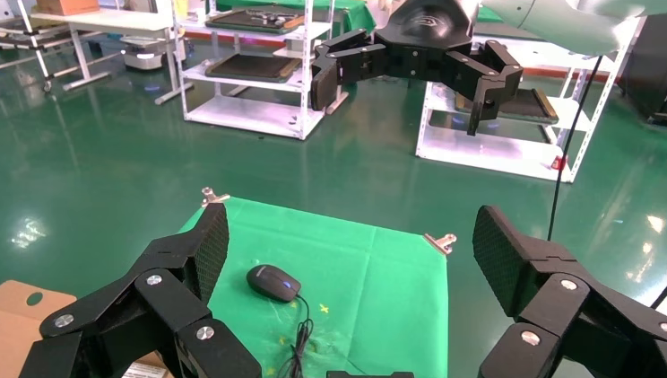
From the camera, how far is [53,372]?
77 mm

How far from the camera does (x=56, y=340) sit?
8.4 centimetres

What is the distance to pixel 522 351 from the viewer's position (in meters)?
0.08

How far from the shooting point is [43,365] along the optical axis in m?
0.08
